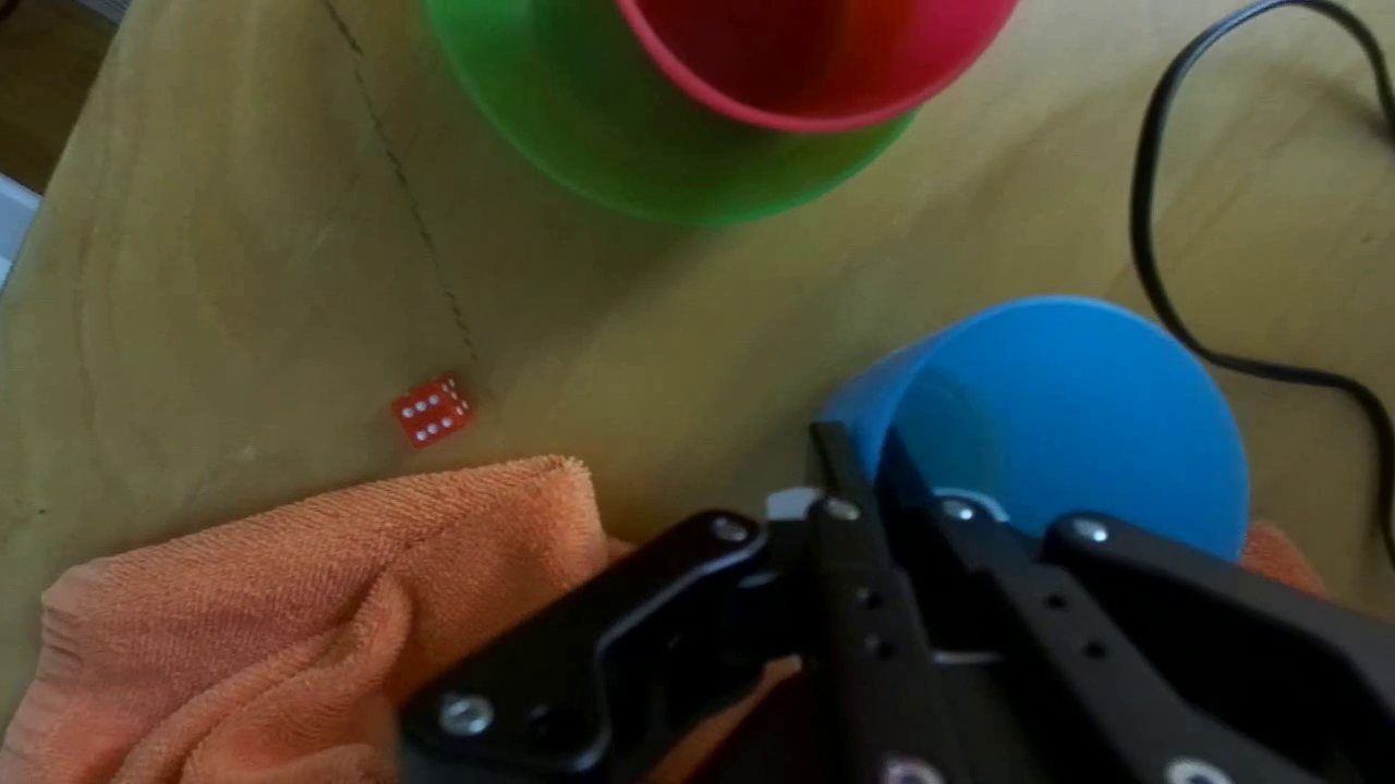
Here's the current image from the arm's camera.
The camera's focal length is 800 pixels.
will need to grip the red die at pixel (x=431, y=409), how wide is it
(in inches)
approx. 0.7 inches
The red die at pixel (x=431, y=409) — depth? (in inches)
approx. 8.7 inches
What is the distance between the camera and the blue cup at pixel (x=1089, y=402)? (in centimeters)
approx. 18.7 centimeters
